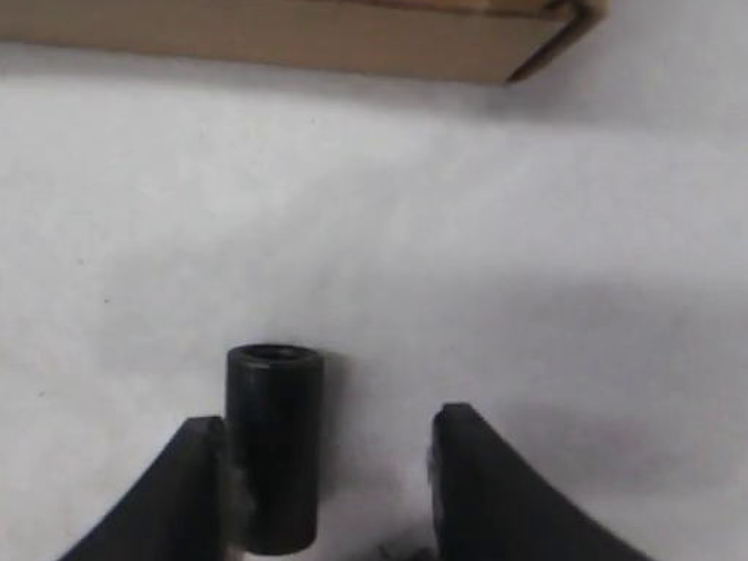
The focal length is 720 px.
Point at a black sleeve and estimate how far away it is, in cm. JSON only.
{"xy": [276, 464], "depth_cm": 12.2}
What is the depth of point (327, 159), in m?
0.13
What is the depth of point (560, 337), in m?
0.13
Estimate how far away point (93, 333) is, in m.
0.14
